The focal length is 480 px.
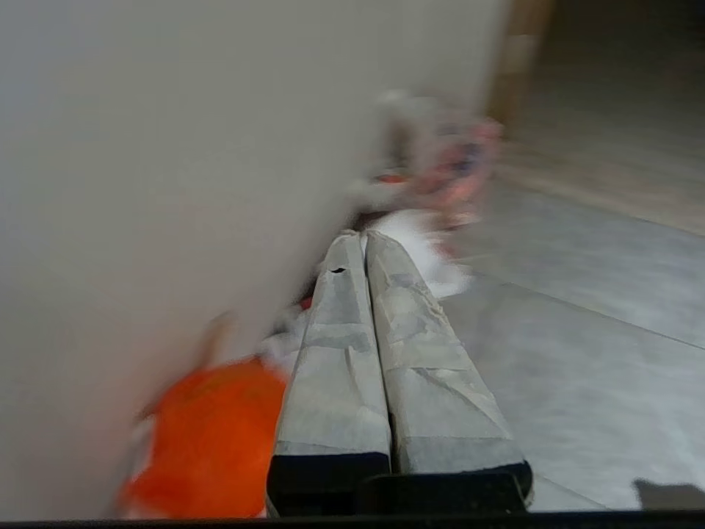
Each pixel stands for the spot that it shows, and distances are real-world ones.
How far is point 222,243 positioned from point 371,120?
21.55 inches

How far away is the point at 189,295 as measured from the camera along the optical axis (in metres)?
0.615

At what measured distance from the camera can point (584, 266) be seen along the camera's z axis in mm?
1147

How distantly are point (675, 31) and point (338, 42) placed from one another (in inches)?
76.58

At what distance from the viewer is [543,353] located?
0.978m

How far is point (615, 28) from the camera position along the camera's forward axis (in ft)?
6.854

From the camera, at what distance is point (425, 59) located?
1.210 metres

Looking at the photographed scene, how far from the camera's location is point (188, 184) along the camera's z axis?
1.768ft

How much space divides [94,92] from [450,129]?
0.863m

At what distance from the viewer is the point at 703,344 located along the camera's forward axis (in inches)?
39.61

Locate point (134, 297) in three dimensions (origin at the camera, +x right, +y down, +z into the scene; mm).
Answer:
(-242, 37, 516)

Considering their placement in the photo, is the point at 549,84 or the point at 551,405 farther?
the point at 549,84

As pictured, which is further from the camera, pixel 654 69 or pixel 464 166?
pixel 654 69

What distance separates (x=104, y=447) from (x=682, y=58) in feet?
7.467

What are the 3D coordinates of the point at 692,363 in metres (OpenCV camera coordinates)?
(0.663, 0.194, 0.975)

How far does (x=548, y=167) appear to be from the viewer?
4.624ft

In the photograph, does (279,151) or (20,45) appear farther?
(279,151)

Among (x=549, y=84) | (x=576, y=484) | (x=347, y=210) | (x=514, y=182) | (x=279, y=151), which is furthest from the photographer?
(x=549, y=84)

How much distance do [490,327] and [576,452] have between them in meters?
0.280

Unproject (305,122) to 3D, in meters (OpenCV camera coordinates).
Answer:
(-0.076, -0.226, 0.765)

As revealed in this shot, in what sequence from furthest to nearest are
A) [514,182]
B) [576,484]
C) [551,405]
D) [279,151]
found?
[514,182] > [551,405] > [576,484] > [279,151]

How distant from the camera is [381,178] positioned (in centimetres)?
115.7

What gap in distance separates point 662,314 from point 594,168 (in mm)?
521
